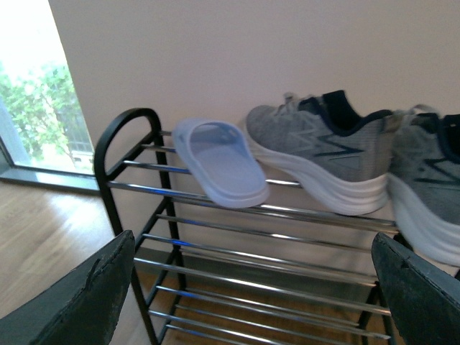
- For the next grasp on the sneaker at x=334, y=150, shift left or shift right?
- right
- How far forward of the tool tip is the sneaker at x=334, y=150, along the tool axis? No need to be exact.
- 22 cm
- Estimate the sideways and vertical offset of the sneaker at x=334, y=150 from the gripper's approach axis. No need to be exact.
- 11 cm right and 7 cm down
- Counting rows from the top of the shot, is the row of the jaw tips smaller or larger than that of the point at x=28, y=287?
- smaller
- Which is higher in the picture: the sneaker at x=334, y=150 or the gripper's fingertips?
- the sneaker at x=334, y=150
